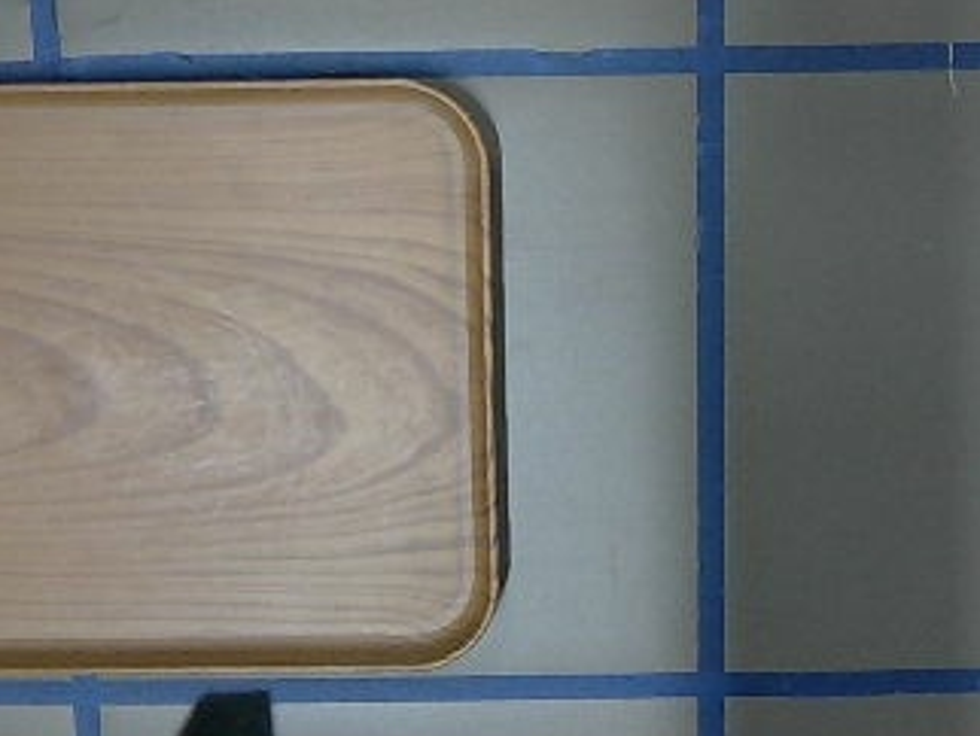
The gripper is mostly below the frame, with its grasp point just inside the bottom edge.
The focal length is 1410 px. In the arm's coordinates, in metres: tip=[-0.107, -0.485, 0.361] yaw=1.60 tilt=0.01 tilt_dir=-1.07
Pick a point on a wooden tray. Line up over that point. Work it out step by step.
Wooden tray: at (77, 375)
Spot straight below the gripper: (633, 259)
Gap right in the image: about -0.208 m
Gap up in the image: about -0.043 m
Image right, in the arm's axes = (cos(yaw), sin(yaw)) = (cos(1.60), sin(1.60)) = (-0.029, 1.000)
Image up, in the arm's axes = (-sin(yaw), cos(yaw)) = (-1.000, -0.029)
Move = gap right * image right + gap up * image up = -0.208 * (-0.029, 1.000) + (-0.043) * (-1.000, -0.029) = (0.049, -0.207) m
New position = tip + move = (-0.107, -0.485) + (0.049, -0.207) = (-0.058, -0.692) m
Distance to move = sqrt(0.049^2 + (-0.207)^2) = 0.213 m
Lined up before moving (within 0.02 m)? 0.213 >= 0.02, so no
